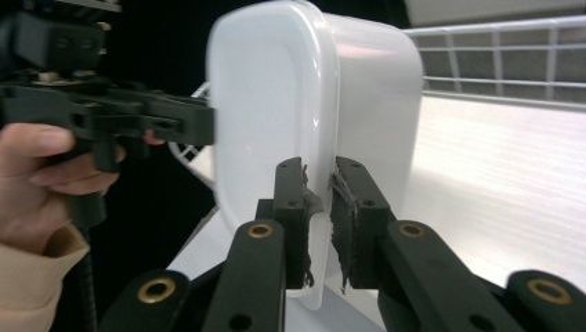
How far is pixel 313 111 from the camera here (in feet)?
0.36

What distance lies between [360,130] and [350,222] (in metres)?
0.07

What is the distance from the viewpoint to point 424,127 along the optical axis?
0.46 metres

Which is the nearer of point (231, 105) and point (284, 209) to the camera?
point (284, 209)

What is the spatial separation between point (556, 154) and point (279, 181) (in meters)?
0.40

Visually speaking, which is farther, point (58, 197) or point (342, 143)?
point (58, 197)

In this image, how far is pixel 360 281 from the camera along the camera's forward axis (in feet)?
0.26

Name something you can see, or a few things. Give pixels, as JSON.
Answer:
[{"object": "wire back wall", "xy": [498, 56]}]

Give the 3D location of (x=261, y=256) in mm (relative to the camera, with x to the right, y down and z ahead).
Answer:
(-6, 18, 60)

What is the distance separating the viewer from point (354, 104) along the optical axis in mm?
128

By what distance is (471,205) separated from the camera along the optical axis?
1.149 feet

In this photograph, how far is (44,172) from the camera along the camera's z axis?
19.8cm

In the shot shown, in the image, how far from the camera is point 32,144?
0.17 m

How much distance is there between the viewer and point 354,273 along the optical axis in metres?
0.08

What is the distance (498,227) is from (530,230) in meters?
0.03

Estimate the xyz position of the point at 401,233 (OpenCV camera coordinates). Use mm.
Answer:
(25, 15, 67)

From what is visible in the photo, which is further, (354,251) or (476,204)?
(476,204)

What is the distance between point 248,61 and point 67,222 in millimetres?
196
